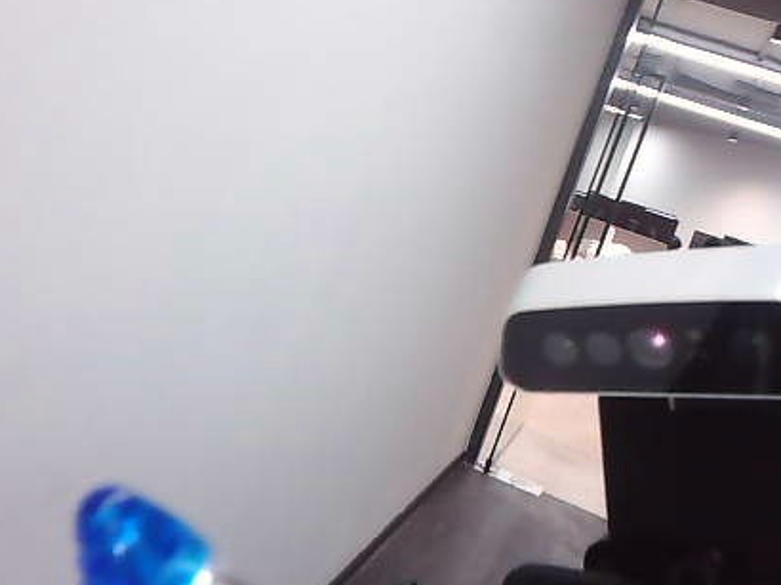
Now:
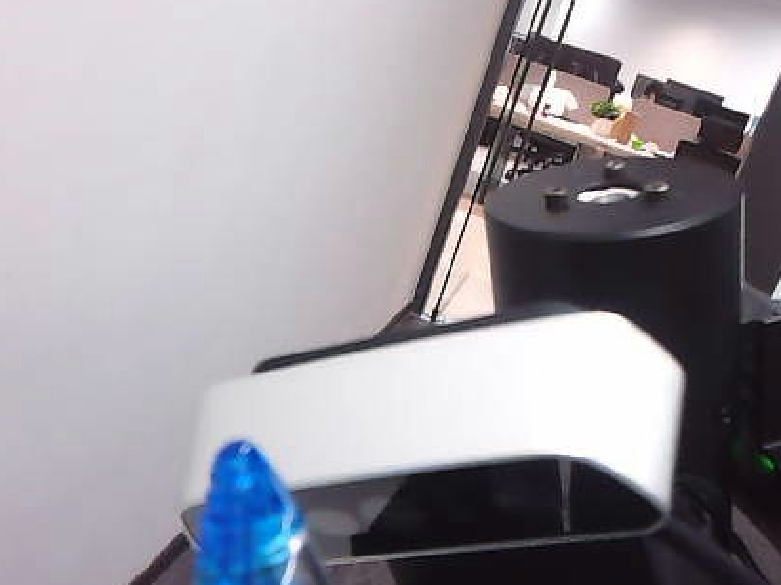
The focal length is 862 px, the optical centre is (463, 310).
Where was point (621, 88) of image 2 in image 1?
[679, 244]
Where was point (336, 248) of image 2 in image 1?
[394, 393]
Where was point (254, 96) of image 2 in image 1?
[326, 251]
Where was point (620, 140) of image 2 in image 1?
hidden
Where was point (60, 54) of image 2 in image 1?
[157, 218]
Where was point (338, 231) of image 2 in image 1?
[397, 376]
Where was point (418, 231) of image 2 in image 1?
[474, 376]
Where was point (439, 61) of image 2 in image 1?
[501, 217]
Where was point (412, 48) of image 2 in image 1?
[476, 206]
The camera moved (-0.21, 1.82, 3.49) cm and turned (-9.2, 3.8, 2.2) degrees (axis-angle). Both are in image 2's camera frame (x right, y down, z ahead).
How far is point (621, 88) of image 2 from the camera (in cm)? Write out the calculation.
In image 1: (679, 244)
Lens distortion: small
Without the rotation = (679, 244) rotated by (9.2, -3.8, -2.2) degrees = (618, 96)
Parallax in y = 96 - 88 = 8 px, too small to triangulate
Depth by eye ≈ 408.4 cm
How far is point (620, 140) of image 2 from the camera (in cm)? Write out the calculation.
In image 1: hidden, so can't triangulate
Depth by eye ≈ 413.2 cm
